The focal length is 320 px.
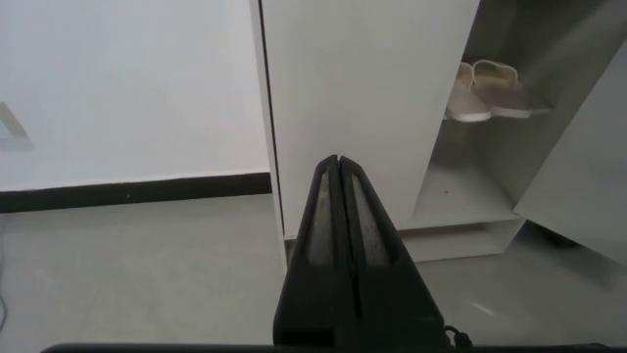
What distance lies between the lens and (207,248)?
0.775 m

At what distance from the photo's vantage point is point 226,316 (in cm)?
66.8

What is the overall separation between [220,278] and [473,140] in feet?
2.332

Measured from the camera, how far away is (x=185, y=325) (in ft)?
2.157

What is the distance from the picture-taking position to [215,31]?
61.9 centimetres

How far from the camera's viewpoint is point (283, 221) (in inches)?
22.26

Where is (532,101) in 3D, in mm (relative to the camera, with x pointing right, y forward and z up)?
(402, 581, 147)

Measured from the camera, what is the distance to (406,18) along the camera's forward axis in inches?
14.35

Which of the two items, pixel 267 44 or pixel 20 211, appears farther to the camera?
pixel 20 211

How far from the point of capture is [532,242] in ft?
2.614

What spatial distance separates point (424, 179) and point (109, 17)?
71.6 cm

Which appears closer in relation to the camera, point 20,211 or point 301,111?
point 301,111

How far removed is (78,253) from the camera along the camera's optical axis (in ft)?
2.526

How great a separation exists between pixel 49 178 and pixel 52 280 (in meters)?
0.254

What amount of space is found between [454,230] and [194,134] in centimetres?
65.8

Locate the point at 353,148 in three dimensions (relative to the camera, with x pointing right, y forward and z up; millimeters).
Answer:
(61, 481, 50)

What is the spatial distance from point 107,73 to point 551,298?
1056mm

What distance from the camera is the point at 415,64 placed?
40.6 centimetres

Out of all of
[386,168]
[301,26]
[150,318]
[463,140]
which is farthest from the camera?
[463,140]

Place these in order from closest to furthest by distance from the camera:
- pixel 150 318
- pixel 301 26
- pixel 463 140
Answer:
pixel 301 26, pixel 150 318, pixel 463 140

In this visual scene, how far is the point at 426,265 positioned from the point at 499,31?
1.763ft

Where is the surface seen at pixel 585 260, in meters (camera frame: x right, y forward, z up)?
(0.655, 0.763, -0.188)

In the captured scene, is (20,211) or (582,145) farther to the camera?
(20,211)
